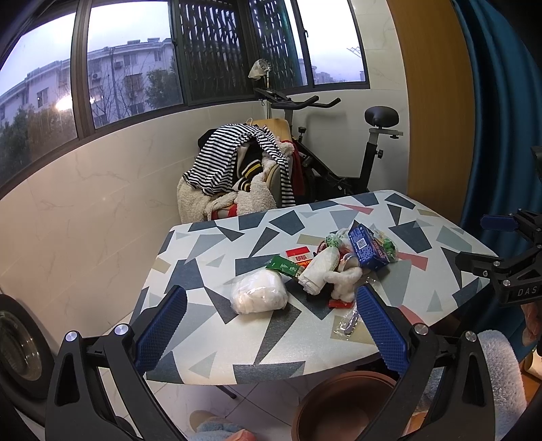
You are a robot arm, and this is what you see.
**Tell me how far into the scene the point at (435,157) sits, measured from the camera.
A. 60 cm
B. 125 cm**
A. 60 cm

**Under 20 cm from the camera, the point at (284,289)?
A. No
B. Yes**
A. No

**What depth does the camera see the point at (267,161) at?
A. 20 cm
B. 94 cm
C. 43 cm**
B. 94 cm

